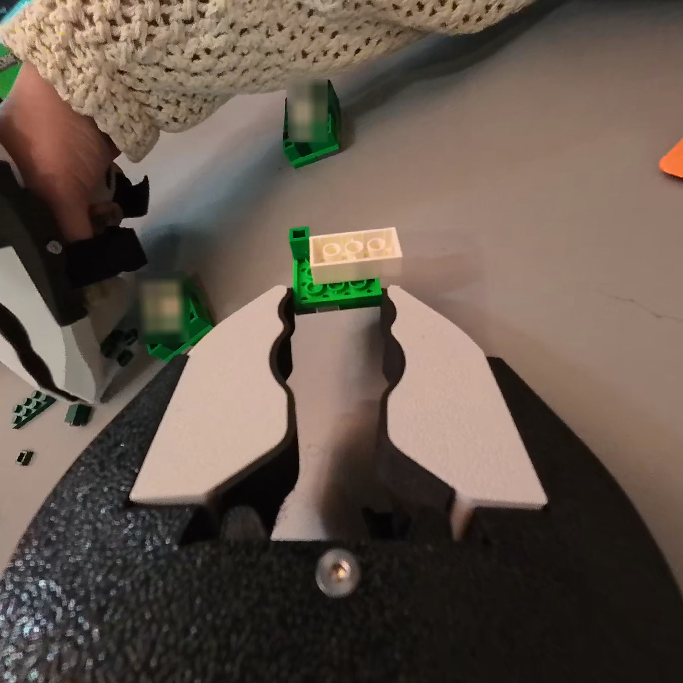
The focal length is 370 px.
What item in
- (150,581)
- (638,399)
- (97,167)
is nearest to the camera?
(150,581)

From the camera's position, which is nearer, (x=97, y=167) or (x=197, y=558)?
(x=197, y=558)

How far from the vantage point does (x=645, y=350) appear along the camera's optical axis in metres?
0.125

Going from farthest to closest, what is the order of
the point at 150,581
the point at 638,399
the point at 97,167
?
the point at 97,167, the point at 638,399, the point at 150,581

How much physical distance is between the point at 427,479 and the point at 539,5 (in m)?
0.276

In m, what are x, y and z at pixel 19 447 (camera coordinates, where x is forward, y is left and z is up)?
(0.222, 0.194, -0.063)

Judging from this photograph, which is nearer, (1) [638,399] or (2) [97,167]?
(1) [638,399]

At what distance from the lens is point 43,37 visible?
0.145 metres

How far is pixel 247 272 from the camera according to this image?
0.208m

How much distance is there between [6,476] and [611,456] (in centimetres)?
29.9

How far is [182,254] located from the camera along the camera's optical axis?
0.237 m

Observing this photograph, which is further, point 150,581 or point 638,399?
point 638,399

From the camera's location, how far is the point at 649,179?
14.4cm

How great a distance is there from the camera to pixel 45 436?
0.714ft

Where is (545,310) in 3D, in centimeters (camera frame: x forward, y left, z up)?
(14.1, -7.7, 1.2)

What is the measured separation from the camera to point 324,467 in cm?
15.0

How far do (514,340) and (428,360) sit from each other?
0.064 metres

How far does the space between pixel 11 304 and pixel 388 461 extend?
195 mm

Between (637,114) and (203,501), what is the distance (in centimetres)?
21.8

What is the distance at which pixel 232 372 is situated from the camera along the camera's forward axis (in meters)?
0.088

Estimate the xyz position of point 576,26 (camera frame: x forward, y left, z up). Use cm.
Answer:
(18.7, -12.5, 16.8)

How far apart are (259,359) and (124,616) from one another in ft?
0.178

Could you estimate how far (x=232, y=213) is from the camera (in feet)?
0.772
